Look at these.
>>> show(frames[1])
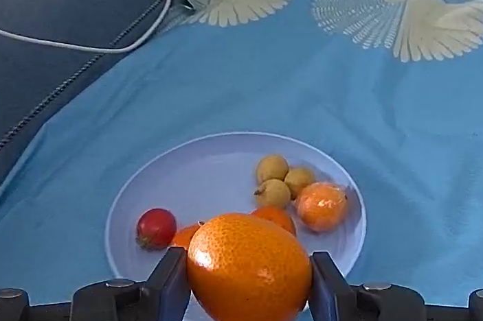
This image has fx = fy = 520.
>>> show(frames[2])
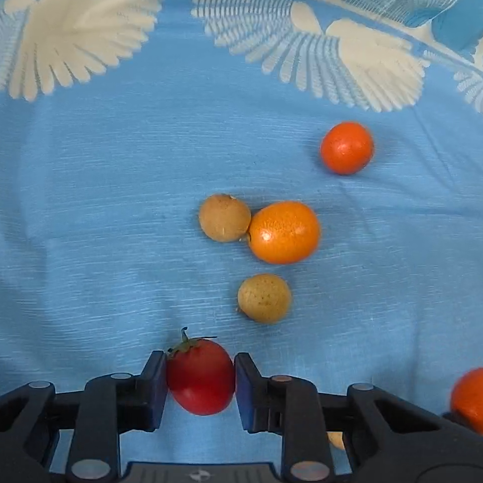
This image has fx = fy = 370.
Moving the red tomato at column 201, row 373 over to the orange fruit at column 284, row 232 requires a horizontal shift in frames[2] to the right.
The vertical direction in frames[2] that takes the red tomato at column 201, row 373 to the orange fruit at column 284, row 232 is up.
